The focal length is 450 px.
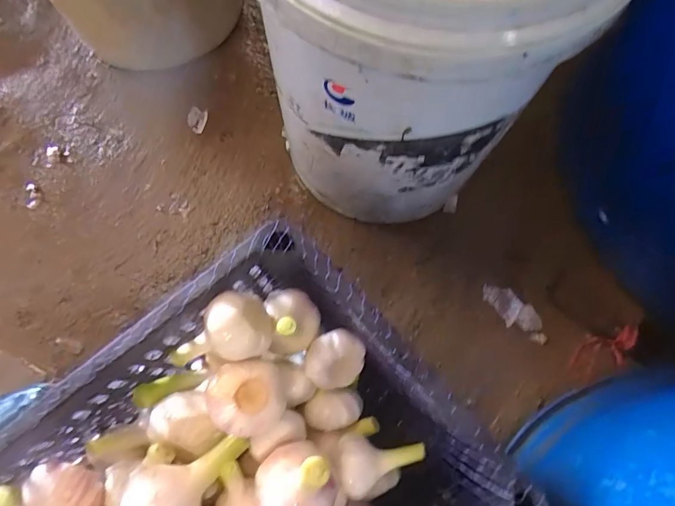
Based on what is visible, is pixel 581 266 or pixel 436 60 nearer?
pixel 436 60

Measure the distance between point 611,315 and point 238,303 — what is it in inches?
19.52

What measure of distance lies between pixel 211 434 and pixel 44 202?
44.4 centimetres

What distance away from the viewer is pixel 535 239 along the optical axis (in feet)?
1.924

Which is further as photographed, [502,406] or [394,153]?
[502,406]

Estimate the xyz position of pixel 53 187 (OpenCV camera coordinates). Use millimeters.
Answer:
(-396, -91, 623)

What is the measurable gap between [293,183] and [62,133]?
35.2 cm

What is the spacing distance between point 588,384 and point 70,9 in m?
0.816

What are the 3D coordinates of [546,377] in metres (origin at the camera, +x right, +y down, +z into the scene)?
(0.256, 0.152, 0.545)

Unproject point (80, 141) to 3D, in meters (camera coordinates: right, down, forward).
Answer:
(-0.372, -0.160, 0.644)

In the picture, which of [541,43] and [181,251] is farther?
[181,251]

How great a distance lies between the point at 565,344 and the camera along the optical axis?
0.558 meters

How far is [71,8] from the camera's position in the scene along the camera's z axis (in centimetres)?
59.1

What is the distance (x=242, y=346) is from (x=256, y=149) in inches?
13.86

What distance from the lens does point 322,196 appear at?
0.594 m

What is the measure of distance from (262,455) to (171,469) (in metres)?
0.072

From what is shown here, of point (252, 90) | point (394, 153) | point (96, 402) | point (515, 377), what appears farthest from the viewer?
point (252, 90)

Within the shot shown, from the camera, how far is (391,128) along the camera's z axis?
0.381 m

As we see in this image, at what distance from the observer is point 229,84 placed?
2.224 ft

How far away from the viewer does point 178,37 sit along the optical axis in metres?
0.612

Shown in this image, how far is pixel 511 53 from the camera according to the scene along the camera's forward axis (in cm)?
28.4

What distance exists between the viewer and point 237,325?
0.346m

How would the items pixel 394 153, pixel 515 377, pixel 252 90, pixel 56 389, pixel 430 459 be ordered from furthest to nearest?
1. pixel 252 90
2. pixel 515 377
3. pixel 430 459
4. pixel 394 153
5. pixel 56 389
